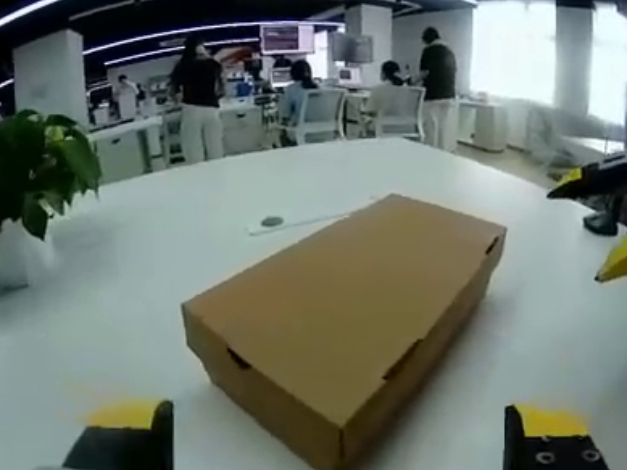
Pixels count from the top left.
[request] Checking: how far is the small round disc at (x=273, y=221) from my camera right now?
[reply] roughly 2.0 ft
[request] Checking: how far is the brown cardboard shoe box at (x=340, y=314) from my camera right now?
[reply] roughly 0.7 ft
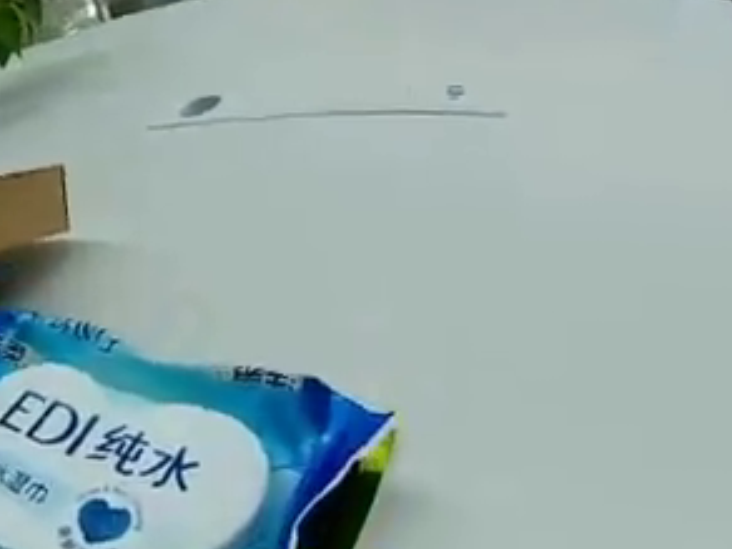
[request] Checking: how far is the pack at (x=99, y=487) from my camera right now?
[reply] roughly 0.4 ft
[request] Checking: how far is point (x=109, y=144) from my camera right now?
[reply] roughly 1.3 ft
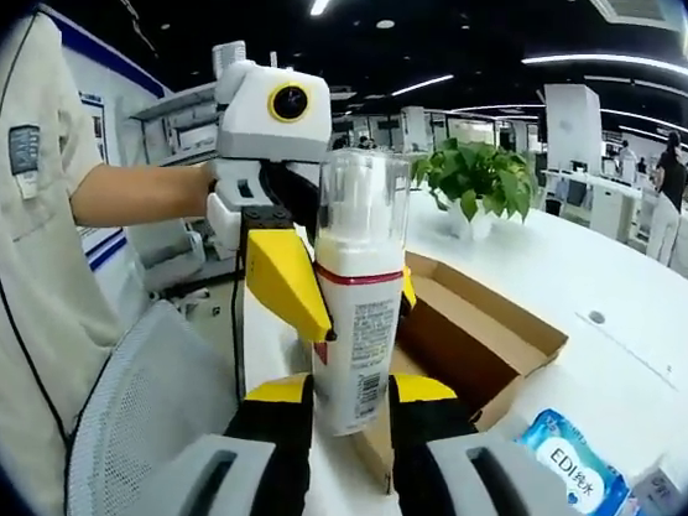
[request] Checking: how far is the potted plant at (x=472, y=180) from my camera right now?
[reply] roughly 1.9 ft
[request] Checking: how far is point (x=437, y=220) from my camera right now?
[reply] roughly 2.9 ft
